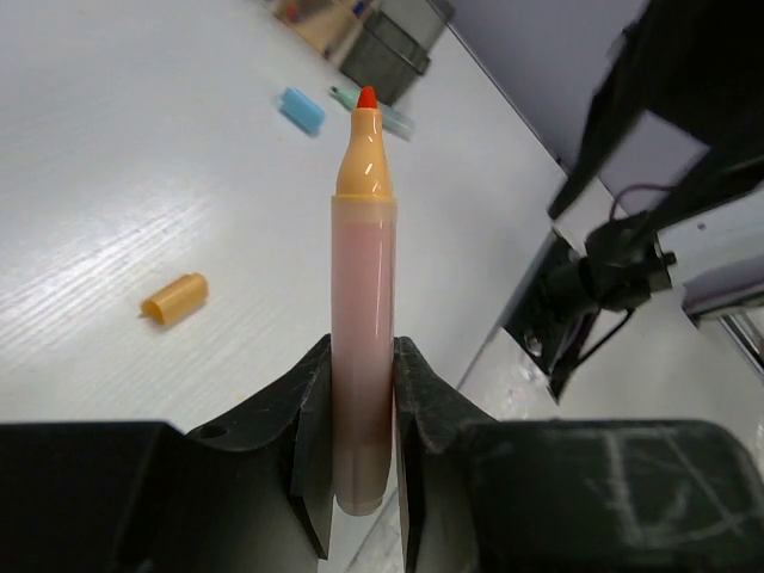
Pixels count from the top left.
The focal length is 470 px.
**Is the width of the orange highlighter located at 362,202 above 1 in? Yes or no?**
No.

**Sanity check: how long is the orange highlighter located at 362,202 really? Answer in inches. Roughly is fine.**
4

